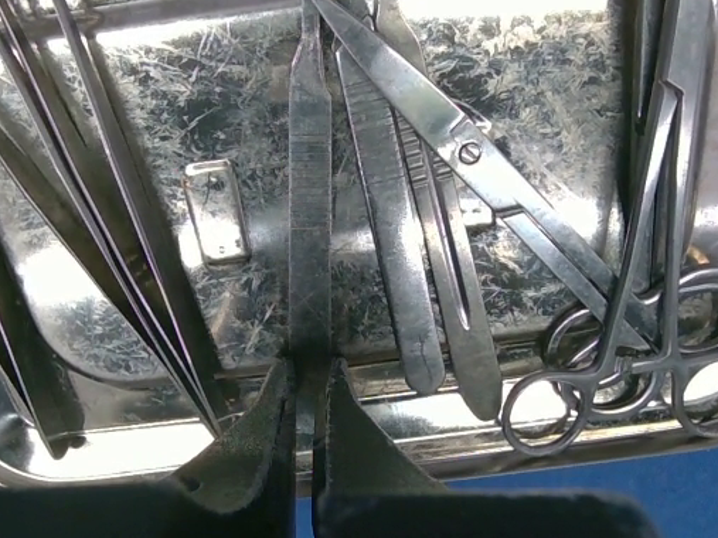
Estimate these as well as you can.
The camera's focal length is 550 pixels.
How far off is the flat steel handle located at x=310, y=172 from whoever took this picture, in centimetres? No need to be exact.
13 centimetres

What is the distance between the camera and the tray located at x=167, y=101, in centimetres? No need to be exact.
12 centimetres

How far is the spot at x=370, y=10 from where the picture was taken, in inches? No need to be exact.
4 inches

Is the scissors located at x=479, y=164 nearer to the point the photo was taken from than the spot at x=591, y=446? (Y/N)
Y

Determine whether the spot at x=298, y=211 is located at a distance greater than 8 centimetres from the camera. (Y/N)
Y

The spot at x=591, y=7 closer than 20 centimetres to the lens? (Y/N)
Y

